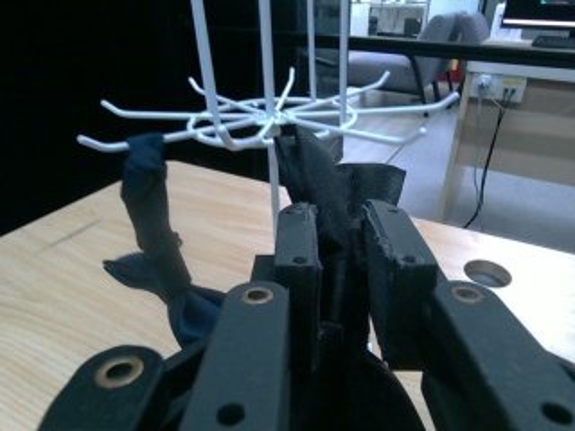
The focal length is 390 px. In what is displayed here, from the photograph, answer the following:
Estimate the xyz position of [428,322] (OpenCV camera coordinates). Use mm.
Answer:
(26, 20, 71)

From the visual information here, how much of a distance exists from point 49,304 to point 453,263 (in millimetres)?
427

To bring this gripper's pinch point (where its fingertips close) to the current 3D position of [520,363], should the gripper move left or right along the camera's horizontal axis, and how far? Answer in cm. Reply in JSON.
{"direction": "right", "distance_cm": 1.7}

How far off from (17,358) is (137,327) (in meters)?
0.096

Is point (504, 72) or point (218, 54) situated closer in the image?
point (504, 72)

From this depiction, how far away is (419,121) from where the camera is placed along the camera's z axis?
9.807 ft

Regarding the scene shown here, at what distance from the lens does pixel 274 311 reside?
65 millimetres

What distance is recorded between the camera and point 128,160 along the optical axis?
18.3 cm

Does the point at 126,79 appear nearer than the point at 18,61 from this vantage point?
No

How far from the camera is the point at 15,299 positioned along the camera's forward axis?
0.405 m

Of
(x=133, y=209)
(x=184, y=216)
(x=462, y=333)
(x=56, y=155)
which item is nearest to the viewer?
(x=462, y=333)

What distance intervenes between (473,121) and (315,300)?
1.482 m

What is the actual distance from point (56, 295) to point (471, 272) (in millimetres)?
439

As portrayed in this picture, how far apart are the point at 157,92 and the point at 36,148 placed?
0.466 meters

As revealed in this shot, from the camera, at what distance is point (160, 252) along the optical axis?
0.675ft

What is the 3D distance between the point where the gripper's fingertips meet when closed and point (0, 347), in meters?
0.372

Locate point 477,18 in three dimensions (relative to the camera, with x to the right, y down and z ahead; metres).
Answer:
(1.454, -1.509, 2.899)

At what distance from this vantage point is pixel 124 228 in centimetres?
51.2

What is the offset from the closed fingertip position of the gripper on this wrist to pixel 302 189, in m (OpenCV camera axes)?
(-0.010, -0.014, 0.003)

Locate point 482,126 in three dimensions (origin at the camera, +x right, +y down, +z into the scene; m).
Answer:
(0.693, -0.316, 1.347)

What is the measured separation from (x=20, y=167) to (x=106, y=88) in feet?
1.186

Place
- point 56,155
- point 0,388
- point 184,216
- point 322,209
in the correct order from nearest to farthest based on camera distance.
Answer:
point 322,209 → point 0,388 → point 184,216 → point 56,155

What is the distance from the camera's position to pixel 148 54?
4.569 feet

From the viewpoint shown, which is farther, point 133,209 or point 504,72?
point 504,72

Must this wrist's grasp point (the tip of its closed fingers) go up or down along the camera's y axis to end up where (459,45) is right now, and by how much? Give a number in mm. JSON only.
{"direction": "up", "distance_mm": 432}

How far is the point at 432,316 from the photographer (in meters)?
0.070

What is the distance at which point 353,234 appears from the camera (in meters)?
0.101
